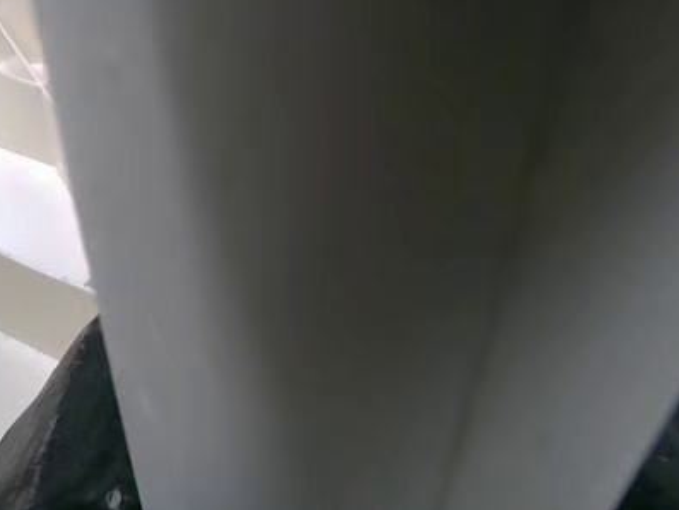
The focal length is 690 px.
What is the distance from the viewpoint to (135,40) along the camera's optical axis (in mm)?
48

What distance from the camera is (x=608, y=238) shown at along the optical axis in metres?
0.05

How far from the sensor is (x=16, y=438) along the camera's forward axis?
6.1cm

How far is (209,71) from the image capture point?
47 mm

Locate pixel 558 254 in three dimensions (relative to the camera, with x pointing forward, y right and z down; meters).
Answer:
(0.053, 0.016, 0.000)

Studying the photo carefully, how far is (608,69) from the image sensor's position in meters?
0.05

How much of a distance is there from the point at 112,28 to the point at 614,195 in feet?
0.13

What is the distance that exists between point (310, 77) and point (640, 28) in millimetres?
22

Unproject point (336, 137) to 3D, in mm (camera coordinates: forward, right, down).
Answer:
(48, 0, -8)

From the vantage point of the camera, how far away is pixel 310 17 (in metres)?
0.04

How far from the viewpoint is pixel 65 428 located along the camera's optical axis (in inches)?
2.35

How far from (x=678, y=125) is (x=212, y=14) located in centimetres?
3.4

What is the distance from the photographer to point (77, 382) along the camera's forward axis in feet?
0.21

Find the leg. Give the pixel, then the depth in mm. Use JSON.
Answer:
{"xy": [365, 163], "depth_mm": 48}
